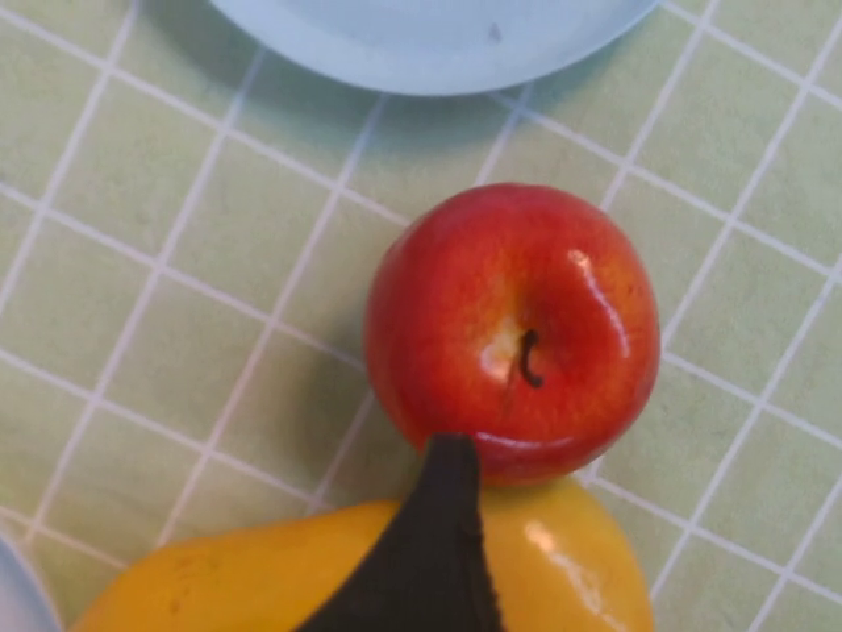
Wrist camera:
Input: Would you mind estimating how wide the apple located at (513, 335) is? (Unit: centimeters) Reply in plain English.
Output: For the apple located at (513, 335), the width is 7.5 centimeters.
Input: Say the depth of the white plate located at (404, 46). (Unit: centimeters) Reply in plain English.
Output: From the viewpoint of this photo, the white plate located at (404, 46) is 24.4 centimeters away.
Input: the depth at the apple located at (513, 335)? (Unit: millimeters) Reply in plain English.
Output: From the lens, the apple located at (513, 335) is about 195 millimeters away.
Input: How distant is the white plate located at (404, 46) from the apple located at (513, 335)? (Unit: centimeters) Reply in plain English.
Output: Going straight from the apple located at (513, 335) to the white plate located at (404, 46) covers 10.5 centimeters.
